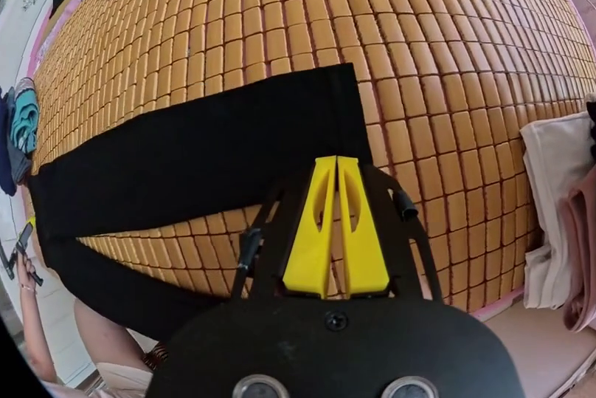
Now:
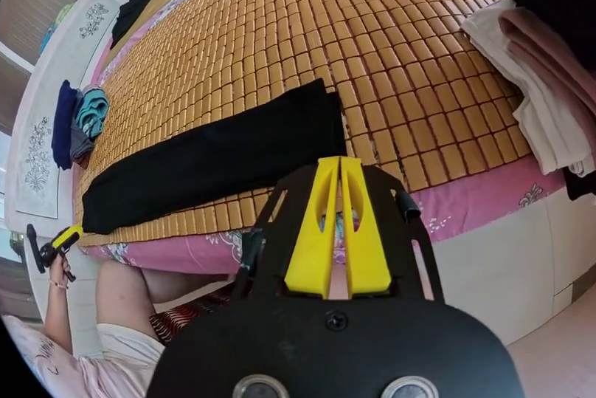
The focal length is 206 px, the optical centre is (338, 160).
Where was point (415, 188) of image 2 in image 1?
hidden
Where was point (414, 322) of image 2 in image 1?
on the gripper
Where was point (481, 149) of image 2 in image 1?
[485, 290]
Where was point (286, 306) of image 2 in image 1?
on the gripper
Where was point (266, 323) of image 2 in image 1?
on the gripper
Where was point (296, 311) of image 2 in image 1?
on the gripper
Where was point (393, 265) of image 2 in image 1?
on the gripper
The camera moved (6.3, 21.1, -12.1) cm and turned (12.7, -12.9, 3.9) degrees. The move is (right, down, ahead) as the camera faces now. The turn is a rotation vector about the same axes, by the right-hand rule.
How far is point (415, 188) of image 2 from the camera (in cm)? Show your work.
Same point in image 1: hidden, so can't triangulate
Depth ≈ 24.3 cm
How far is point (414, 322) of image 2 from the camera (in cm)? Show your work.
Same point in image 1: it moves with the camera, so can't triangulate
Depth ≈ 4.3 cm
